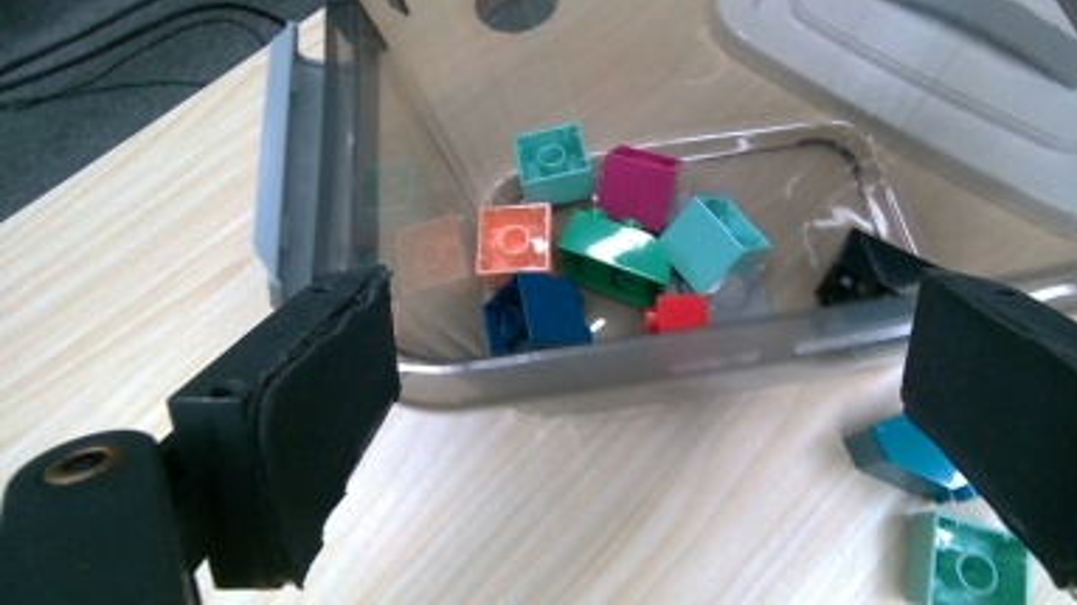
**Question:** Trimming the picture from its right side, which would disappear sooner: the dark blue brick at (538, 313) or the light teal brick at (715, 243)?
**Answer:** The light teal brick.

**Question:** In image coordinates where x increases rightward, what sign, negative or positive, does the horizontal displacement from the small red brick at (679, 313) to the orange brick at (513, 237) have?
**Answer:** Negative.

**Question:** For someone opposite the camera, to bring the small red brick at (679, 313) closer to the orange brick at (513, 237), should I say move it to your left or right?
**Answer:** Right.

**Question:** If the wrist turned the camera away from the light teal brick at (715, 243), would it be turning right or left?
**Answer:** Left.

